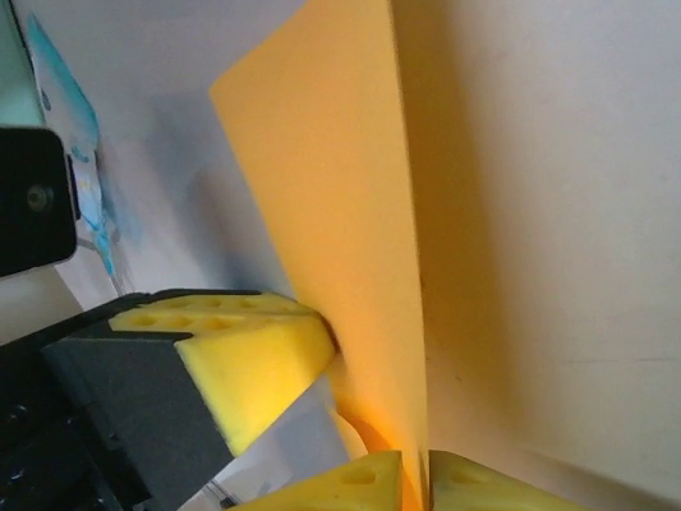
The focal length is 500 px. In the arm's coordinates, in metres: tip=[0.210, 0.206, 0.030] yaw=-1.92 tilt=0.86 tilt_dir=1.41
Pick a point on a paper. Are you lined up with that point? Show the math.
Paper: at (345, 180)
Going straight down, the gripper lands at: (489, 417)
Offset right in the picture ≈ -0.042 m
Offset up in the picture ≈ 0.041 m
Picture right, in the arm's axes = (cos(yaw), sin(yaw)) = (cos(-1.92), sin(-1.92)) = (-0.342, -0.940)
Picture up, in the arm's axes = (-sin(yaw), cos(yaw)) = (0.940, -0.342)
Move = offset right * picture right + offset up * picture up = -0.042 * (-0.342, -0.940) + 0.041 * (0.940, -0.342) = (0.053, 0.025) m
Target = tip + move = (0.210, 0.206) + (0.053, 0.025) = (0.263, 0.231) m
Distance to move = sqrt(0.053^2 + 0.025^2) = 0.059 m
Lined up (within 0.02 m)? 0.059 >= 0.02, so no
